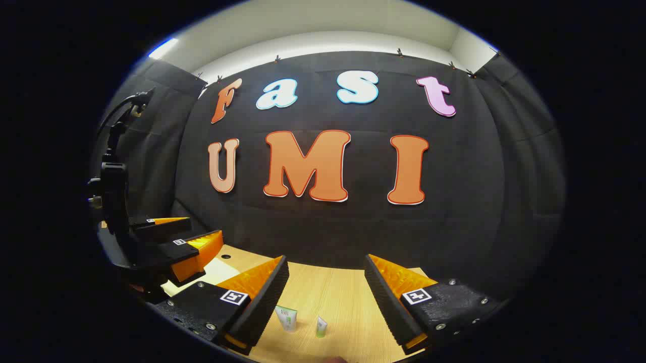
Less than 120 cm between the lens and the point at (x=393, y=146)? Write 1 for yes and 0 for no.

1

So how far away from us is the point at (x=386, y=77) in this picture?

53.8 cm.

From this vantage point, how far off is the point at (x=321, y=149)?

62.7 cm.

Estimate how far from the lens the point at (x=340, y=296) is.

46.4 cm.

